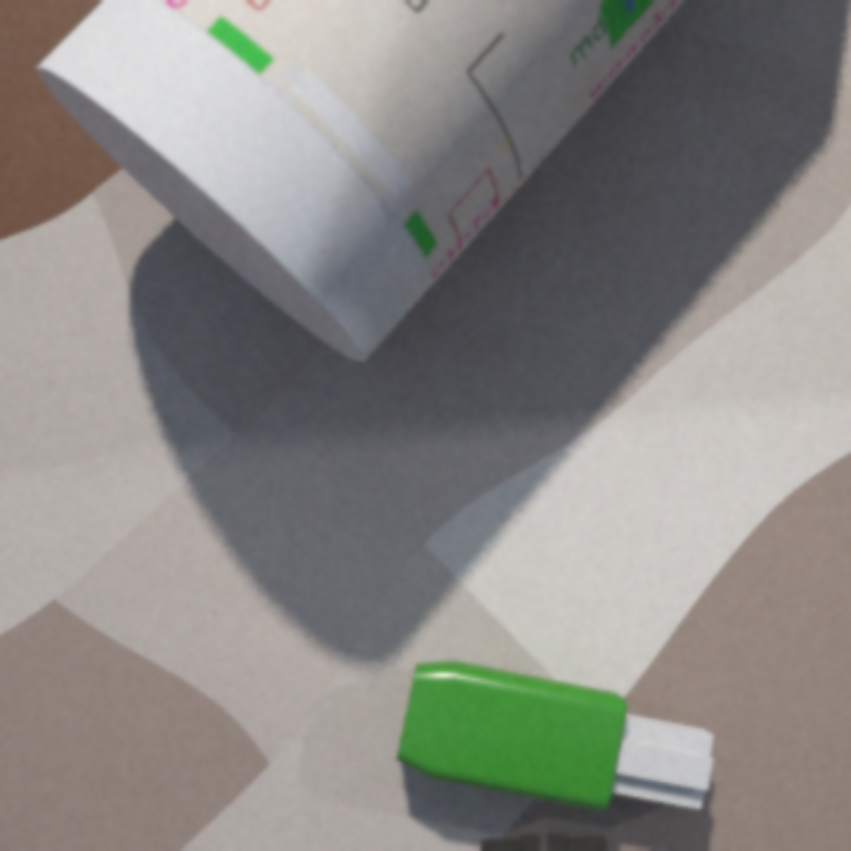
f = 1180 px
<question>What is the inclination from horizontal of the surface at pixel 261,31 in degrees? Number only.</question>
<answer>1</answer>
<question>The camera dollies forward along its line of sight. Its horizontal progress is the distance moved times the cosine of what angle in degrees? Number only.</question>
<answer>83</answer>
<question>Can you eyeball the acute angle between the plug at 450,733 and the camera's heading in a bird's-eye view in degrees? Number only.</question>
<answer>78</answer>
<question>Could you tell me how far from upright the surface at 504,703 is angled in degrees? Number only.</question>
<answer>89</answer>
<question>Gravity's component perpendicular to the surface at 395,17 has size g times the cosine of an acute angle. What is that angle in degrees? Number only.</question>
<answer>19</answer>
